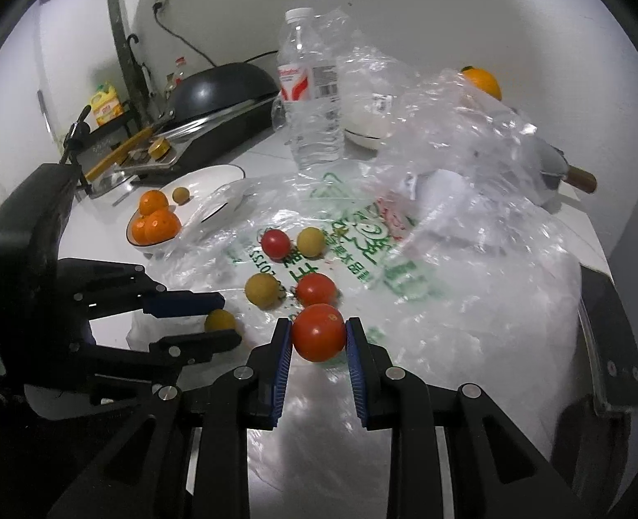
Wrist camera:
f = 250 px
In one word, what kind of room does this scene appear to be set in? Kitchen
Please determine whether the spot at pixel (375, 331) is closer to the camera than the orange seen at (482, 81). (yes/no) Yes.
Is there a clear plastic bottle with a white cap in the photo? Yes, a clear plastic bottle with a white cap stands near the back.
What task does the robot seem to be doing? Picking up and sorting small fruits
